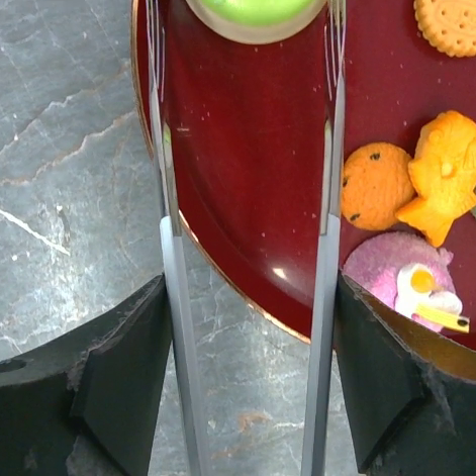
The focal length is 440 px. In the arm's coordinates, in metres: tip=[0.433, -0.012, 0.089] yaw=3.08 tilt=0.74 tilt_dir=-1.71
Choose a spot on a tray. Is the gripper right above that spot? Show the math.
Tray: at (254, 143)
Spot straight below the gripper: (243, 245)
Error right in the image ≈ 0.006 m
Error up in the image ≈ 0.051 m
Image right, in the arm's axes = (cos(yaw), sin(yaw)) = (cos(3.08), sin(3.08)) = (-0.998, 0.062)
Image up, in the arm's axes = (-sin(yaw), cos(yaw)) = (-0.062, -0.998)
Move = error right × image right + error up × image up = 0.006 × (-0.998, 0.062) + 0.051 × (-0.062, -0.998) = (-0.009, -0.051) m
Target = tip + move = (0.433, -0.012) + (-0.009, -0.051) = (0.424, -0.063) m
Length of the move = √((-0.009)² + (-0.051)²) = 0.052 m
Lined up (within 0.02 m)? 0.052 ≥ 0.02, so no
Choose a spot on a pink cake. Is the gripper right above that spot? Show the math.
Pink cake: at (401, 279)
Spot straight below the gripper: (243, 245)
Error right in the image ≈ 0.071 m
Error up in the image ≈ -0.010 m
Image right, in the arm's axes = (cos(yaw), sin(yaw)) = (cos(3.08), sin(3.08)) = (-0.998, 0.062)
Image up, in the arm's axes = (-sin(yaw), cos(yaw)) = (-0.062, -0.998)
Move = error right × image right + error up × image up = 0.071 × (-0.998, 0.062) + (-0.010) × (-0.062, -0.998) = (-0.070, 0.014) m
Target = tip + move = (0.433, -0.012) + (-0.070, 0.014) = (0.363, 0.002) m
Length of the move = √((-0.070)² + 0.014²) = 0.071 m
Lined up (within 0.02 m)? 0.071 ≥ 0.02, so no
